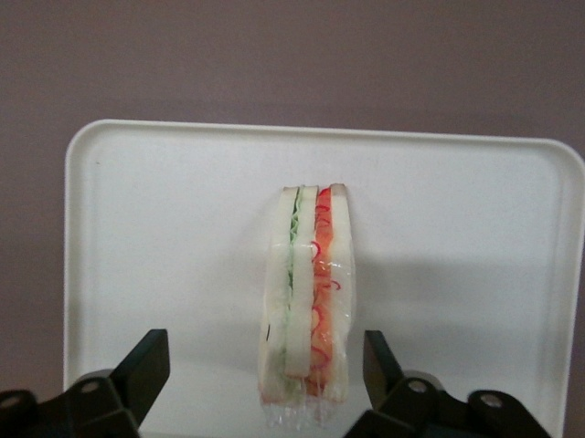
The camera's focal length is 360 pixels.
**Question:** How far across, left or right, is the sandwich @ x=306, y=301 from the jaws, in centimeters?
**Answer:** right by 1.8 cm

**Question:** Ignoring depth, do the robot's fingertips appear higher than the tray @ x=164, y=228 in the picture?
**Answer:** no

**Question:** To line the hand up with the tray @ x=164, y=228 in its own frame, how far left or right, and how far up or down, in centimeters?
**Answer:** left by 8.6 cm, then up by 3.1 cm

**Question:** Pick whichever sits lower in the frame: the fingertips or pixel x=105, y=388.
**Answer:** pixel x=105, y=388

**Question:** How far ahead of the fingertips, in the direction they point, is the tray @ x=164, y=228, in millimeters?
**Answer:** 112 mm

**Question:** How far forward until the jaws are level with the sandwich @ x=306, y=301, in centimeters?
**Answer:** 2.5 cm

